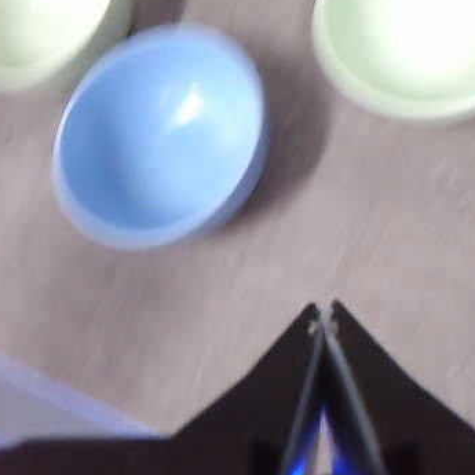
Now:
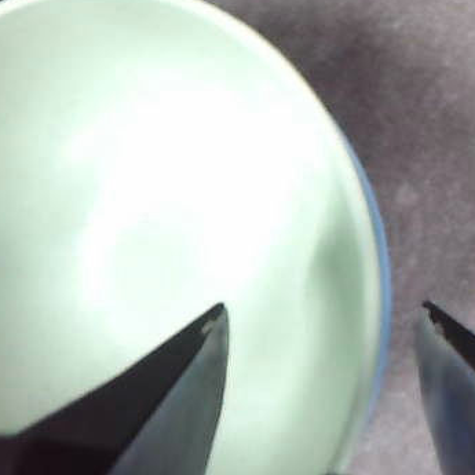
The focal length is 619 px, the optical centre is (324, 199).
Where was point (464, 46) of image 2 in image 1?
[313, 49]
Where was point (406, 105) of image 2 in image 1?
[289, 77]
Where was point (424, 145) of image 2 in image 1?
[297, 93]
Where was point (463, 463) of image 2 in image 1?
on the gripper
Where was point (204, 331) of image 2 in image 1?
on the gripper
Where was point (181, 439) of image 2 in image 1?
on the gripper
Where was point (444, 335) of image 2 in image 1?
on the gripper
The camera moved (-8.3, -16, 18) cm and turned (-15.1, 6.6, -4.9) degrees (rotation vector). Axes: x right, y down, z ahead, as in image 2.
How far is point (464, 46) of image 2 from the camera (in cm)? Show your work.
Match in image 1: (313, 49)
Lens distortion: small
Corrected for the turn = (313, 49) rotated by (15.1, -6.6, 4.9) degrees = (258, -146)
Shift in x = 258 − 464 = -206 px
Pixels from centre = 258 − 324 = -66 px
Depth = (focal length × move right − pixels from centre × move ahead) ÷ shift = (619 × (-8.3) − (-66) × 18) ÷ (-206) = (-5137.7 − (-1188)) ÷ (-206) = -3949.7 ÷ (-206) = 19.2 cm
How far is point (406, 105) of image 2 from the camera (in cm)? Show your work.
Match in image 1: (289, 77)
Lens distortion: small
Corrected for the turn = (289, 77) rotated by (15.1, -6.6, 4.9) degrees = (229, -115)
Shift in y = -115 − 105 = -220 px
Pixels from centre = -115 − 199 = -314 px
Depth = (focal length × move down − pixels from centre × move ahead) ÷ shift = (619 × (-16) − (-314) × 18) ÷ (-220) = (-9904 − (-5652)) ÷ (-220) = -4252 ÷ (-220) = 19.3 cm
